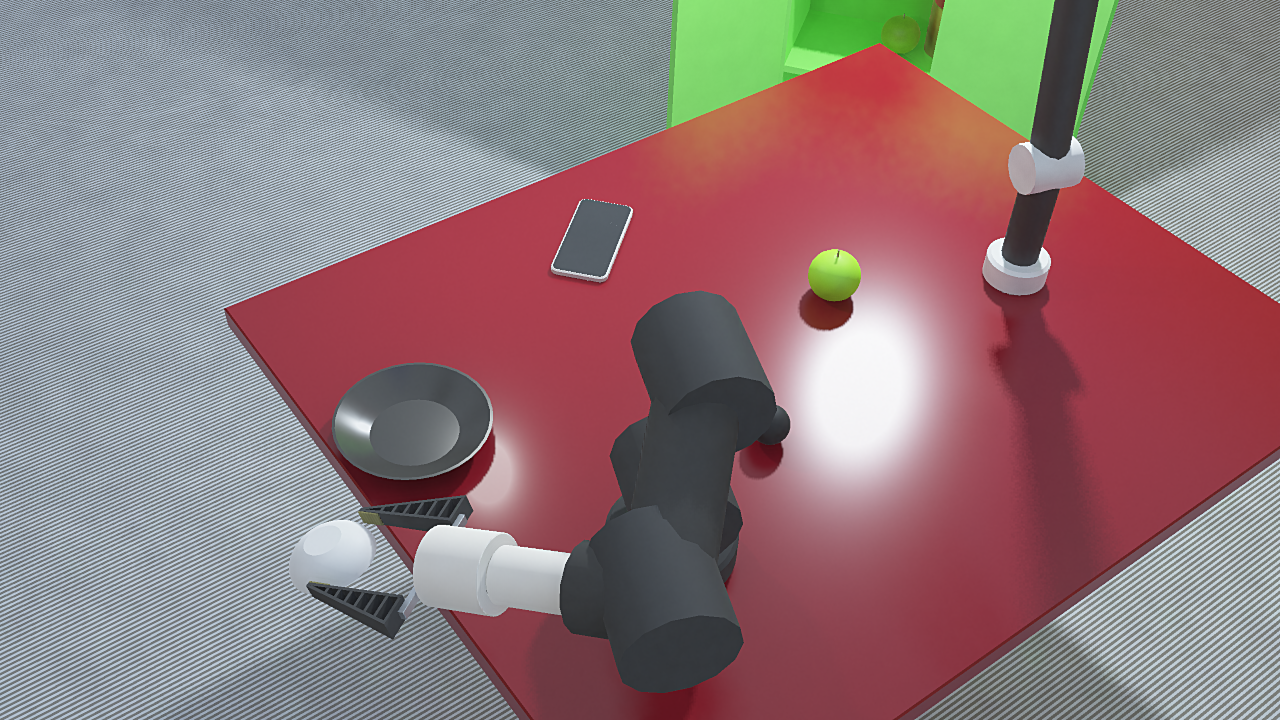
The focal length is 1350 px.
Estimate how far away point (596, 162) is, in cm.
175.4
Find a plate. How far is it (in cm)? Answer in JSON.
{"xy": [412, 421], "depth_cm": 141.7}
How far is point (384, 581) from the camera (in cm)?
203.0
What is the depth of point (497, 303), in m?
1.557
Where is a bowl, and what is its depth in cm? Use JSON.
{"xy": [332, 554], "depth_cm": 116.7}
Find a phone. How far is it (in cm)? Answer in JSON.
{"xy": [592, 240], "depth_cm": 162.9}
